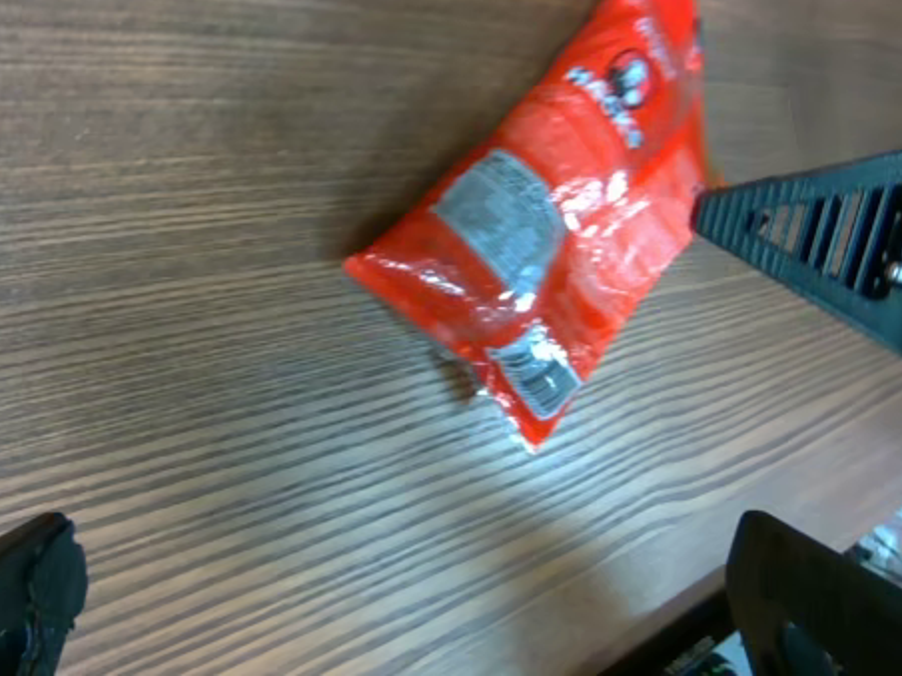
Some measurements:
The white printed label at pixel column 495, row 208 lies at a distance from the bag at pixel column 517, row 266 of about 2cm.
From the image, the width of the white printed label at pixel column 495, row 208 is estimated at 4cm.
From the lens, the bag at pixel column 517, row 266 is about 21cm away.
